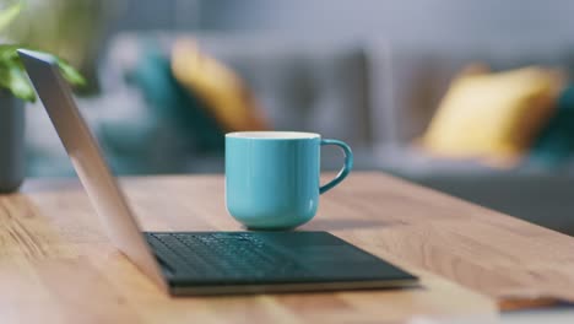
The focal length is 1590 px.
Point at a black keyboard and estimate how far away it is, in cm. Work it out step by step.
Position in the image: (221, 257)
Edge pixels: (152, 249), (309, 274)
Size in pixels = √((309 - 152)² + (274 - 249)²) = 159 px
Actual size ≈ 13.4 cm
Distance = focal length · actual size / size in pixels = 1590 · 13.4 / 159 = 134.0 cm
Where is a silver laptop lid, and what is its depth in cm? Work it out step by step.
Position in the image: (90, 162)
Edge pixels: (23, 49), (163, 287)
Size in pixels = √((163 - 23)² + (287 - 49)²) = 276 px
Actual size ≈ 23.1 cm
Distance = focal length · actual size / size in pixels = 1590 · 23.1 / 276 = 133.1 cm
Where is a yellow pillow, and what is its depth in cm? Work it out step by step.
Position in the image: (493, 113)
Edge pixels: (422, 142), (562, 84)
Size in pixels = √((562 - 422)² + (142 - 84)²) = 152 px
Actual size ≈ 37.2 cm
Distance = focal length · actual size / size in pixels = 1590 · 37.2 / 152 = 389.1 cm
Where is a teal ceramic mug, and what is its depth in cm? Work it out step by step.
Position in the image: (276, 177)
Edge pixels: (226, 192), (352, 156)
Size in pixels = √((352 - 226)² + (192 - 156)²) = 131 px
Actual size ≈ 12.5 cm
Distance = focal length · actual size / size in pixels = 1590 · 12.5 / 131 = 151.7 cm
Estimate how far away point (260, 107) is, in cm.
391.8
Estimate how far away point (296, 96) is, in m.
3.984
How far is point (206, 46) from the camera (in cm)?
396.3
